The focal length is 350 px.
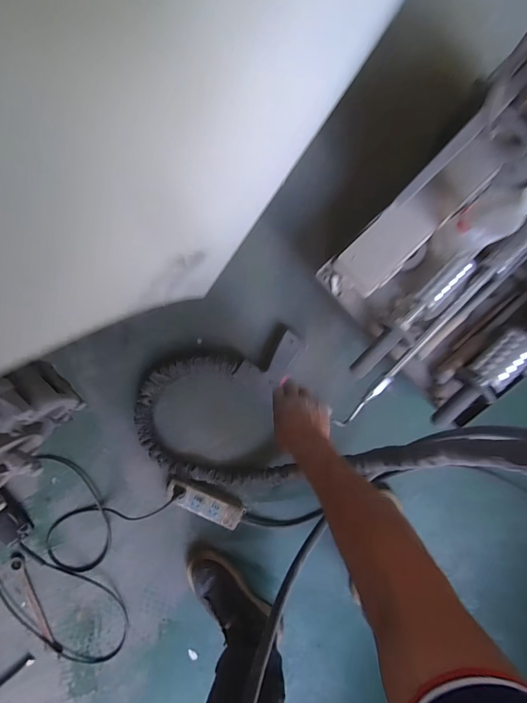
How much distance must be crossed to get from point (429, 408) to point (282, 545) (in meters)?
0.466

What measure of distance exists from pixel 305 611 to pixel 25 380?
0.831 meters

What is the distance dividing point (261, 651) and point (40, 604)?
579mm

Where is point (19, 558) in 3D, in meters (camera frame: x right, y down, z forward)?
(-0.565, 0.479, 0.815)

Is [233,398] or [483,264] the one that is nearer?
[483,264]

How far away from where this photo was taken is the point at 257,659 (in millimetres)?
553

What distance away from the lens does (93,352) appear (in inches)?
31.41

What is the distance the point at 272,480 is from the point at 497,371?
0.485 m

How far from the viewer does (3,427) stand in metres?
0.411

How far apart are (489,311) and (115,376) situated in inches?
31.75

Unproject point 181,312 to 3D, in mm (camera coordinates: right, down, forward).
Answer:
(-187, -89, 808)

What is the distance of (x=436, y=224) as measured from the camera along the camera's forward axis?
2.108 ft

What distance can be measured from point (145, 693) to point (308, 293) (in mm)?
1027

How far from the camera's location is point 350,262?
64.5 centimetres

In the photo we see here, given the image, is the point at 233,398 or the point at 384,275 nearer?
the point at 384,275

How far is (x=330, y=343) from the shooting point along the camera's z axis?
79.5cm

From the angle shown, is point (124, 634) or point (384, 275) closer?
point (384, 275)

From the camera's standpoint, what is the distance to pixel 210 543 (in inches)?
32.37

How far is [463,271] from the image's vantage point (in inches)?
25.02

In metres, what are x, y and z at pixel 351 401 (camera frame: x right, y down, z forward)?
(0.192, 0.109, 0.773)

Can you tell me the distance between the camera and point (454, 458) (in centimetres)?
45.1
